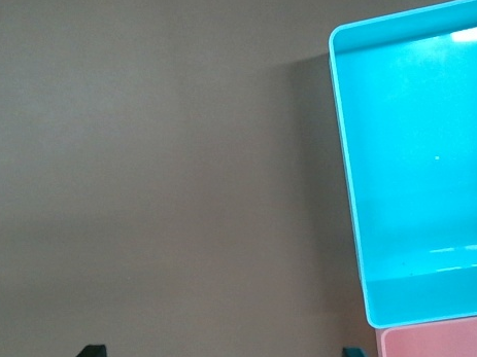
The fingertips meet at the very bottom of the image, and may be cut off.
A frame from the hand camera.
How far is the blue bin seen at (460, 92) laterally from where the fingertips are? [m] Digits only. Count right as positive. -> 0.26
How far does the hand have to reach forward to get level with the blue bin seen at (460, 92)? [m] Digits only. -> 0.33
